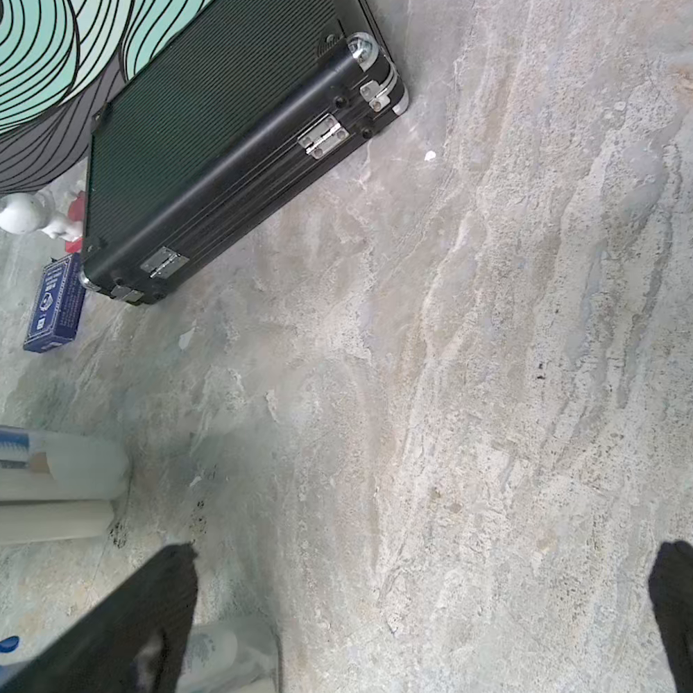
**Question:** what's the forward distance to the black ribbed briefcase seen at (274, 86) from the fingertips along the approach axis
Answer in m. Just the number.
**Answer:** 0.301

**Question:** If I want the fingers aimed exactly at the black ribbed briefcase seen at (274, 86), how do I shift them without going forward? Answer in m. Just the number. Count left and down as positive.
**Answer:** (+0.103, -0.068)

